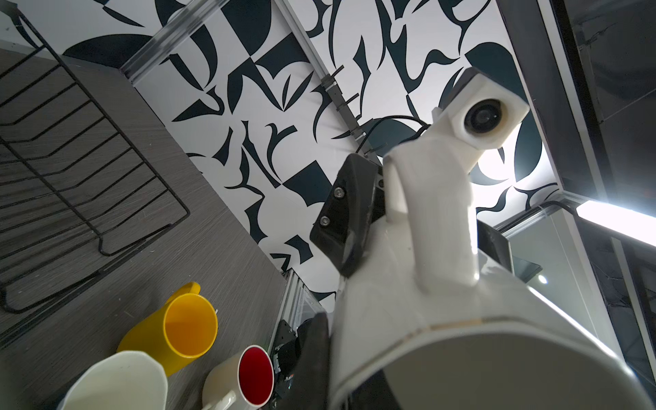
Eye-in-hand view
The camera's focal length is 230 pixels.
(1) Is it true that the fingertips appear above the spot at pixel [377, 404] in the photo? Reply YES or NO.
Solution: YES.
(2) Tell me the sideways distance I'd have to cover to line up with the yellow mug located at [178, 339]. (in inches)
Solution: Maybe 9.5 inches to the left.
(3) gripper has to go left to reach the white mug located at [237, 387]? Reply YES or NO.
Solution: YES
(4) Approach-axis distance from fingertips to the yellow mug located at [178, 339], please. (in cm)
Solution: About 16.4 centimetres.
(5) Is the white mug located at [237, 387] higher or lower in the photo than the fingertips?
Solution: The white mug located at [237, 387] is lower in the photo.
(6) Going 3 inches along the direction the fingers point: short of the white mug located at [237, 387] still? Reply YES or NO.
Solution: YES
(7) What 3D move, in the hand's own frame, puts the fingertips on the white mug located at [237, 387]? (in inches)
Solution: Go 5.8 inches to the left, 12.2 inches down and 5.0 inches forward.
